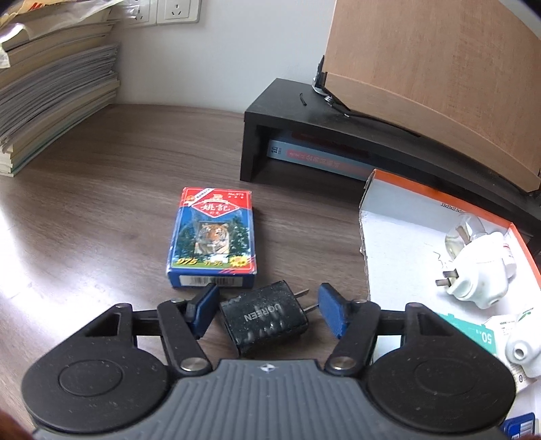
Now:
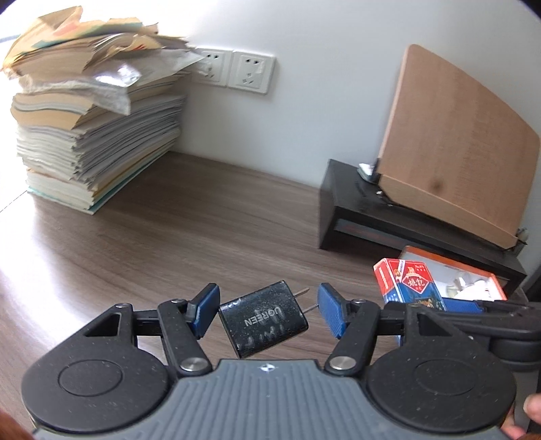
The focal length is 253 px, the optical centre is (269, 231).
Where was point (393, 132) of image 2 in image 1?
[339, 20]
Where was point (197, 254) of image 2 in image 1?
[80, 198]
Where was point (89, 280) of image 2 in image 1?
out of view
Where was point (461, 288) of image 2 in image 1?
[468, 240]
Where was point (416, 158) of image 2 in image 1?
[380, 52]
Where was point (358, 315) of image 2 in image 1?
on the gripper
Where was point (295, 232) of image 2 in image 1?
[212, 163]
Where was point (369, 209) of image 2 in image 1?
[304, 115]
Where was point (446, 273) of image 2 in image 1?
[444, 217]
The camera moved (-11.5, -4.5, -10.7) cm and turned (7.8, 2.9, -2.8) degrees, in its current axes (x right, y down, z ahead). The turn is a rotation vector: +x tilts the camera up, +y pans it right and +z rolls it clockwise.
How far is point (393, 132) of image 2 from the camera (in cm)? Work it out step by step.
In image 1: (339, 20)
Lens distortion: too large to triangulate
Estimated depth ≈ 33.6 cm
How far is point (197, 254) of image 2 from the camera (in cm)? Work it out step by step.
In image 1: (80, 198)
Lens distortion: too large to triangulate
Estimated depth ≈ 30.8 cm
